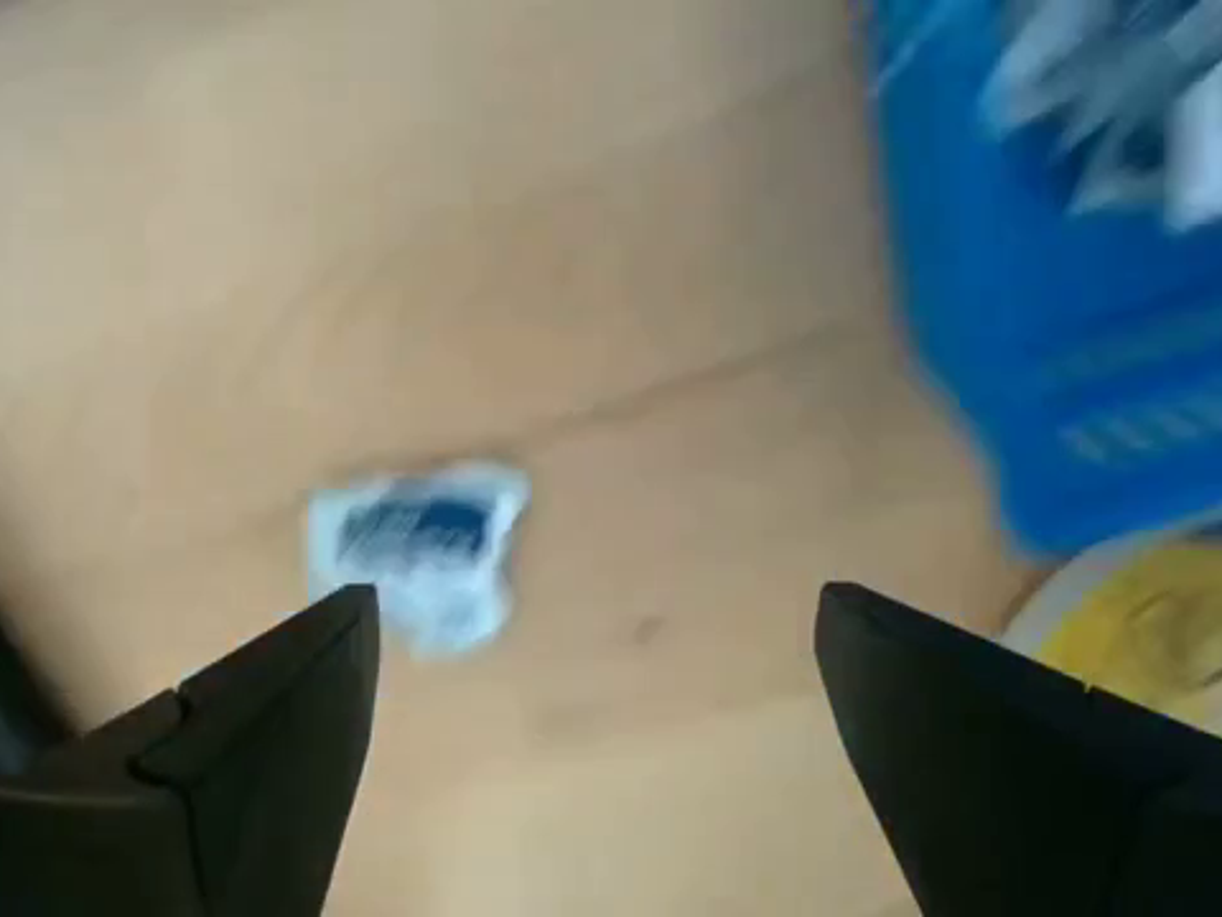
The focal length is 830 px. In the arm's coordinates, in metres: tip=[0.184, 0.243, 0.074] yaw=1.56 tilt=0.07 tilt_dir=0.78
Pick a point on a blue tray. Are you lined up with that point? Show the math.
Blue tray: at (1123, 306)
Spot straight below the gripper: (548, 416)
Error right in the image: about 0.121 m
Error up in the image: about 0.025 m
Image right, in the arm's axes = (cos(yaw), sin(yaw)) = (cos(1.56), sin(1.56)) = (0.011, 1.000)
Image up, in the arm's axes = (-sin(yaw), cos(yaw)) = (-1.000, 0.011)
Move = error right * image right + error up * image up = 0.121 * (0.011, 1.000) + 0.025 * (-1.000, 0.011) = (-0.024, 0.121) m
New position = tip + move = (0.184, 0.243) + (-0.024, 0.121) = (0.160, 0.364) m
Distance to move = sqrt((-0.024)^2 + 0.121^2) = 0.123 m
Lined up (within 0.02 m)? 0.123 >= 0.02, so no
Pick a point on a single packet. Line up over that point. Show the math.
Single packet: at (416, 541)
Spot straight below the gripper: (548, 416)
Error right in the image: about -0.030 m
Error up in the image: about -0.028 m
Image right, in the arm's axes = (cos(yaw), sin(yaw)) = (cos(1.56), sin(1.56)) = (0.011, 1.000)
Image up, in the arm's axes = (-sin(yaw), cos(yaw)) = (-1.000, 0.011)
Move = error right * image right + error up * image up = -0.030 * (0.011, 1.000) + (-0.028) * (-1.000, 0.011) = (0.028, -0.030) m
New position = tip + move = (0.184, 0.243) + (0.028, -0.030) = (0.212, 0.213) m
Distance to move = sqrt(0.028^2 + (-0.030)^2) = 0.041 m
Lined up before moving (within 0.02 m)? 0.041 >= 0.02, so no
